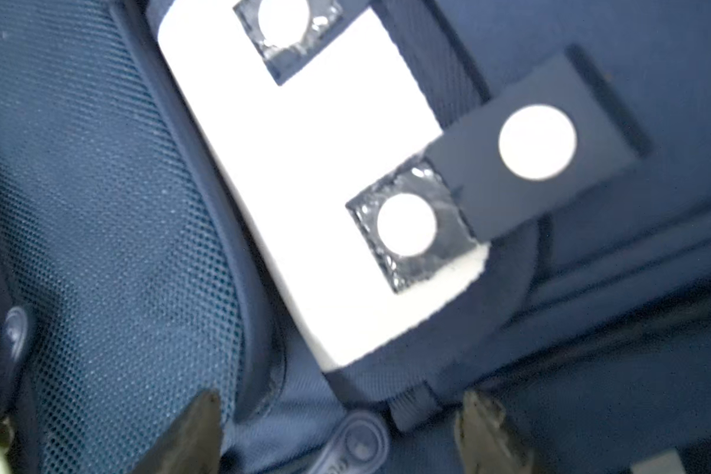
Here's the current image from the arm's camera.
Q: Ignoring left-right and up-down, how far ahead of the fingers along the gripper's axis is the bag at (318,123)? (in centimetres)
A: roughly 4.2 centimetres
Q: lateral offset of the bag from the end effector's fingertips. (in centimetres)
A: 0.6 centimetres to the left
